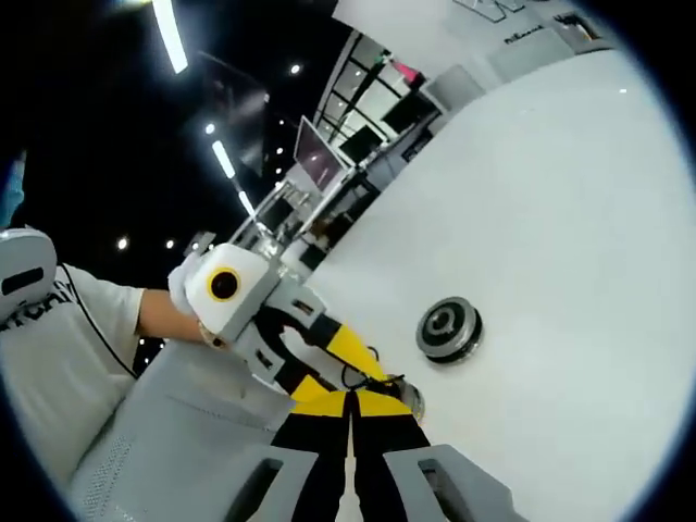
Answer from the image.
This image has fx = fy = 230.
Input: What is the true 3D distance from pixel <269, 283> to pixel <209, 377>?
A. 75.8 cm
B. 40.8 cm
C. 11.8 cm
D. 21.9 cm
Output: D
Input: For the log: distance between pixel <271, 218> and pixel <404, 249>?
A. 1289.8 cm
B. 675.1 cm
C. 184.9 cm
D. 353.3 cm
Output: D
Input: Using depth, how far is pixel <522, 151> from pixel <356, 290>?
A. 15.9 cm
B. 8.3 cm
C. 30.5 cm
Output: C
Input: Does pixel <209, 377> sit beyond the 20 cm mark from the camera?
A. No
B. Yes
Output: B
Input: Is pixel <269, 283> more in the foreground than pixel <356, 290>?
A. Yes
B. No
Output: A
